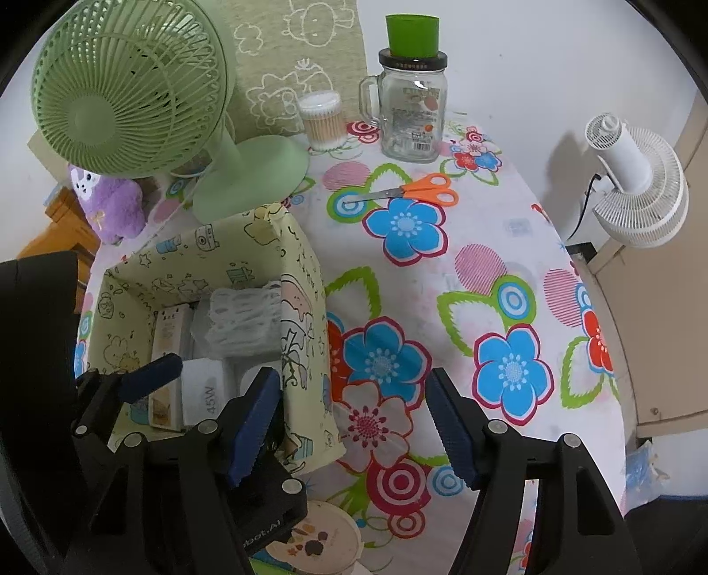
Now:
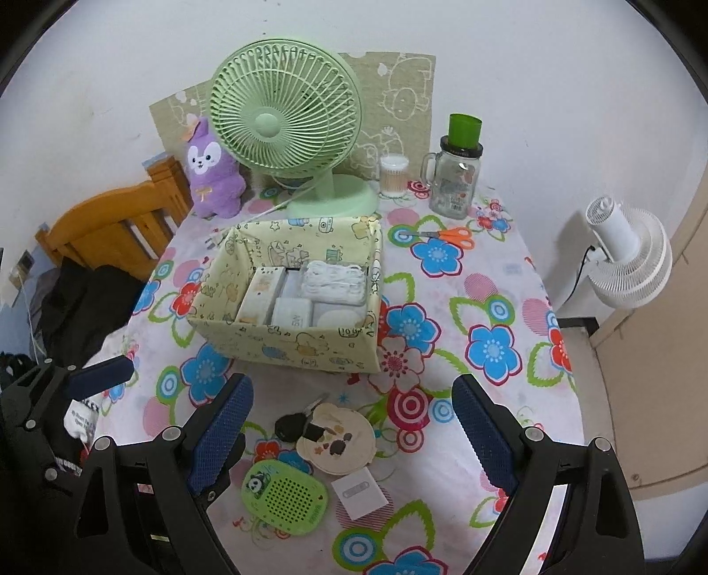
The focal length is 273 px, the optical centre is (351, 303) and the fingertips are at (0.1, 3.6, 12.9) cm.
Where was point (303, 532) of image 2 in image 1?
out of view
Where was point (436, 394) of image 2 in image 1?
[435, 461]
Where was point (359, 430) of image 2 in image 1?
[335, 527]
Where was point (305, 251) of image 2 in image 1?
[200, 279]
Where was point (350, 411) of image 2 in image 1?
[317, 505]
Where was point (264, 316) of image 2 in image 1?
[174, 397]
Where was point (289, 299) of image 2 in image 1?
[196, 362]
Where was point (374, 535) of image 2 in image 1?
out of view
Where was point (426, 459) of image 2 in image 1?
[431, 541]
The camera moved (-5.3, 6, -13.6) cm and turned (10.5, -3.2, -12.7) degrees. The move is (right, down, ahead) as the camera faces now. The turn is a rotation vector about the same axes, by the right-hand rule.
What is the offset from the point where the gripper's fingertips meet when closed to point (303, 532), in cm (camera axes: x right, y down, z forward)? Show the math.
Match in image 1: out of view, so can't triangulate
Depth ≈ 19.7 cm
Right of the camera ≈ -4.8 cm
Down from the camera ≈ 22.9 cm
From the fingertips = (right, down, depth) − fingertips = (-4.8, 22.9, 19.7) − (0.1, 3.6, 12.9) = (-4.9, 19.3, 6.8) cm
Is that point where the fingertips would close? no
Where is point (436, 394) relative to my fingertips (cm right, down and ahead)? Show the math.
Match in image 1: (435, 461)
Lens distortion: too large to triangulate
Depth ≈ 28.4 cm
Right of the camera ≈ 9.5 cm
Down from the camera ≈ 10.3 cm
From the fingertips = (right, down, depth) − fingertips = (9.5, 10.3, 28.4) − (0.1, 3.6, 12.9) = (9.4, 6.7, 15.5) cm
Is that point where the fingertips would close? no
